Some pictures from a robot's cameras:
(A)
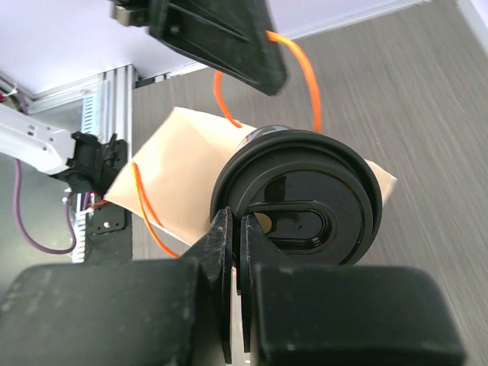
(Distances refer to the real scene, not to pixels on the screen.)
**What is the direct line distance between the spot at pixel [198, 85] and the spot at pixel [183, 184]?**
It's about 43.4 cm.

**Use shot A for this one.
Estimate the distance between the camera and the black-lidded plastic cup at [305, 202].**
Roughly 13.9 cm.

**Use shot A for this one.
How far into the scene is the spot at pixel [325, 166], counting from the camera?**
Depth: 13.5 cm.

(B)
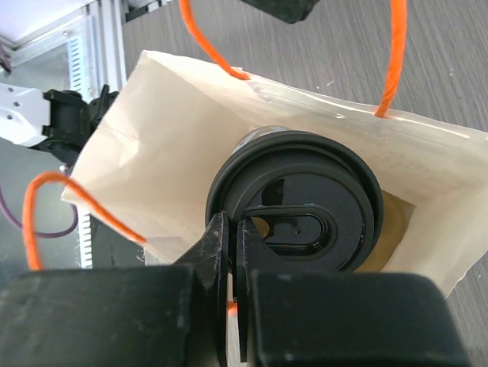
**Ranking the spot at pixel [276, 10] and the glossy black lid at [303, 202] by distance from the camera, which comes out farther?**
Farther: the glossy black lid at [303, 202]

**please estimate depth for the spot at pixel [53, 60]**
Close to 62.5 cm.

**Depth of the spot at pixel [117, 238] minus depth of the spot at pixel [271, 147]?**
Depth difference is 36.6 cm.

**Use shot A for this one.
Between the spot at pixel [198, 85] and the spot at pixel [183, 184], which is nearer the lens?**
The spot at pixel [183, 184] is closest.

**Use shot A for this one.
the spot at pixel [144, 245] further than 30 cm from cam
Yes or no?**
yes

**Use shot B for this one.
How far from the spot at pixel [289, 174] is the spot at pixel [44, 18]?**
The distance is about 73.3 cm.

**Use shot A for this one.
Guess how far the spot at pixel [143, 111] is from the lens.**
Depth: 67.1 cm.

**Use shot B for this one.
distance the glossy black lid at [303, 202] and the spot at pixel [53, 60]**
69.0 cm

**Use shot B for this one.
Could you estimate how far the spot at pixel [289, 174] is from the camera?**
Estimated at 13.6 cm.

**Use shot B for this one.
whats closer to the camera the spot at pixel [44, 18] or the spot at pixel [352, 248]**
The closer one is the spot at pixel [352, 248].

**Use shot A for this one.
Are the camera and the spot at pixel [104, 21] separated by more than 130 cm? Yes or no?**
no

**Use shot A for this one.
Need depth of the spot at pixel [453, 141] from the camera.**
It's roughly 49.2 cm from the lens.

